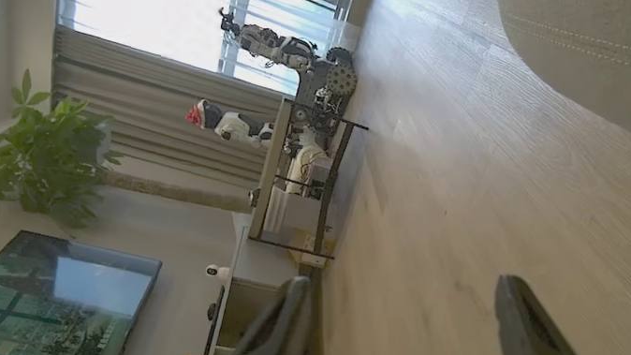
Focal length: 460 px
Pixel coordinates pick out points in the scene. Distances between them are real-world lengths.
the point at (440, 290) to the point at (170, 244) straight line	2.4 m.
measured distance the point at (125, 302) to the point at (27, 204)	1.2 m.
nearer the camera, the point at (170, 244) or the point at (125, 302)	The point at (125, 302).
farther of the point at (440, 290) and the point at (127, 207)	The point at (127, 207).
